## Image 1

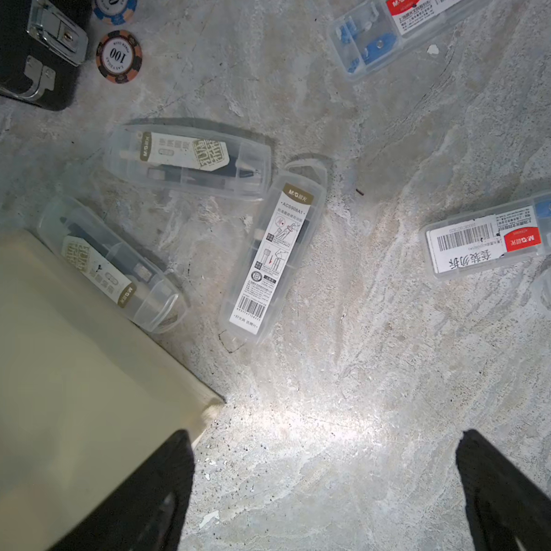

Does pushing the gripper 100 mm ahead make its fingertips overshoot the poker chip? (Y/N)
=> N.
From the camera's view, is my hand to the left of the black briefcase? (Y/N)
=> N.
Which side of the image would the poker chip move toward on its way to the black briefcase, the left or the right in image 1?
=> Left.
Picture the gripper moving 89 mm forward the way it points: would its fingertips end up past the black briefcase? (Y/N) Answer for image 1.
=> N.
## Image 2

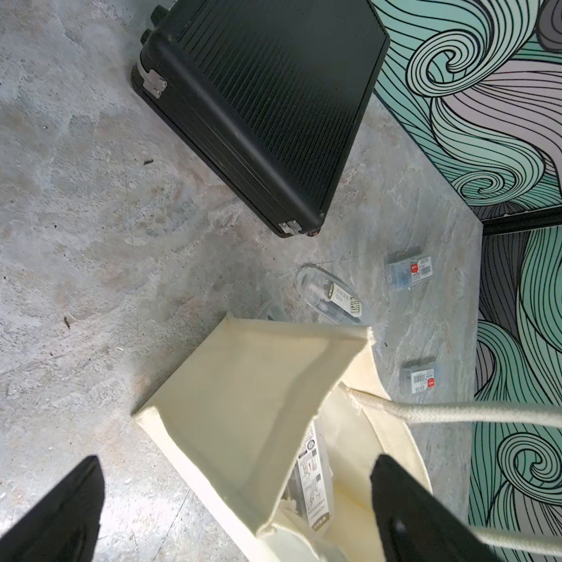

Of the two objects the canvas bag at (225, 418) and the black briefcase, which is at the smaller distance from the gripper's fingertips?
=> The canvas bag.
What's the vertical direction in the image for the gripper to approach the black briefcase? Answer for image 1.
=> Up.
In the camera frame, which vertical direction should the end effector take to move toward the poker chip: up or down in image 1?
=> Up.
